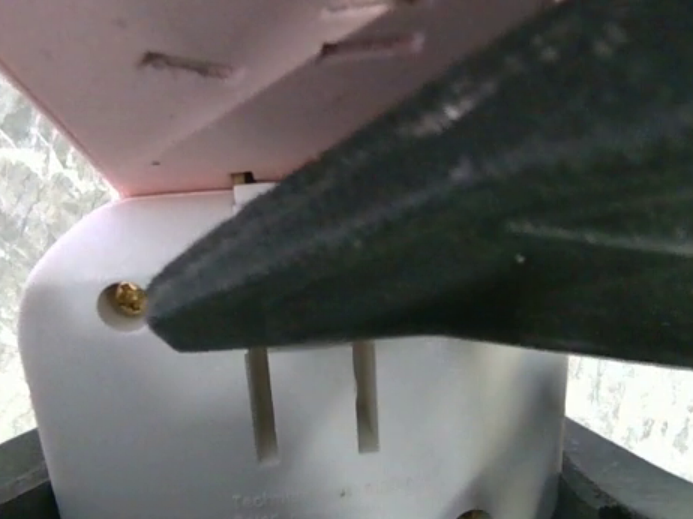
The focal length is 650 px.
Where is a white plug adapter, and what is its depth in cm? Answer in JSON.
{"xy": [291, 480], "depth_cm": 8.3}
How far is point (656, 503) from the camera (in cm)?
7.2
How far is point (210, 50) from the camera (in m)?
0.06
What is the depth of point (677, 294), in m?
0.06
